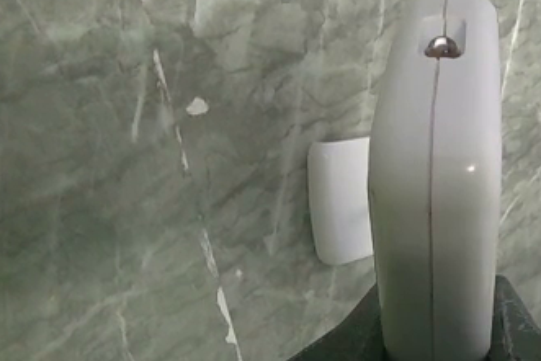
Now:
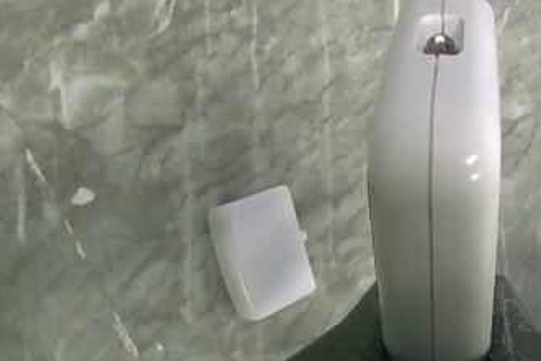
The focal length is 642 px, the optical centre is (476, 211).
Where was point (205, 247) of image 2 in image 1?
[300, 182]
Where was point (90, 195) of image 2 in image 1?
[204, 107]
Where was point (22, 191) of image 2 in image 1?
[142, 90]
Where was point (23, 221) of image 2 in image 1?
[138, 120]
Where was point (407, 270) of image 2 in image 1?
moved
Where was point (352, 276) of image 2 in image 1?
hidden
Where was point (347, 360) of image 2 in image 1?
on the gripper
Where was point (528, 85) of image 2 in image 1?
out of view
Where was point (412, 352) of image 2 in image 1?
on the gripper
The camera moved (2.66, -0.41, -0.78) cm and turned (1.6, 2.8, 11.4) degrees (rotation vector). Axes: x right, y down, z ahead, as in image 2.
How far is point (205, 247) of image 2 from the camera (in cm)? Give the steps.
Match in image 1: (300, 182)
Lens distortion: small
With the camera's turn undone = (300, 182) rotated by (-1.6, -2.8, -11.4) degrees = (265, 239)
Parallax in x = 265 − 205 = 60 px
Pixels from centre = 265 − 476 = -211 px
Depth = (focal length × move right − pixels from centre × move ahead) ÷ parallax = (642 × 2.66 − (-211) × (-0.78)) ÷ 60 = (1707.72 − 164.58) ÷ 60 = 1543.14 ÷ 60 = 25.7 cm
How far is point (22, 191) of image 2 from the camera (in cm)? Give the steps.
Match in image 1: (142, 90)
Lens distortion: too large to triangulate
Estimated depth ≈ 20.5 cm
